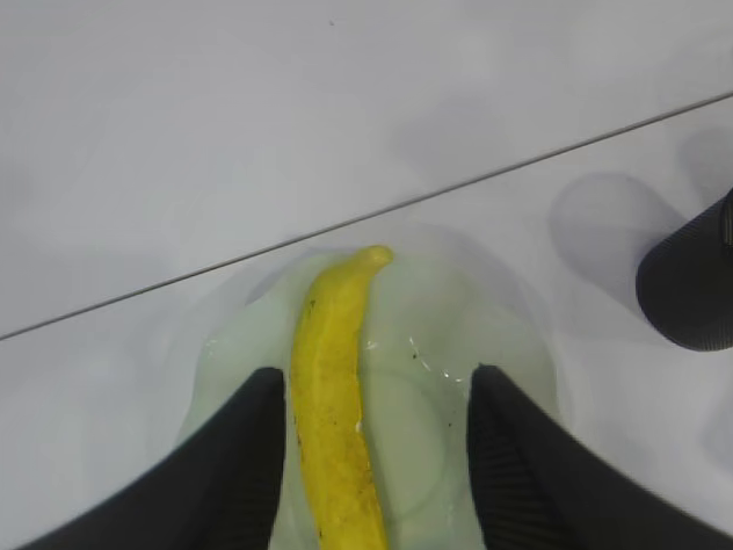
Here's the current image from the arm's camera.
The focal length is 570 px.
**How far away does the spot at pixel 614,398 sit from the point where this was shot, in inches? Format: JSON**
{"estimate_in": 14.4}

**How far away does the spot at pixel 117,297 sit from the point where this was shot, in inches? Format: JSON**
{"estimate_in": 15.1}

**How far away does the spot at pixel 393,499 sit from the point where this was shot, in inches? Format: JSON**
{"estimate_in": 13.6}

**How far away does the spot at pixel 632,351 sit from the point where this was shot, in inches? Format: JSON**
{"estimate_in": 14.7}

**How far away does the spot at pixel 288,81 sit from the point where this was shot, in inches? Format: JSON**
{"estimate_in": 16.9}

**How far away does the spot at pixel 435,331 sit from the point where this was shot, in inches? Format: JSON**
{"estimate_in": 14.2}

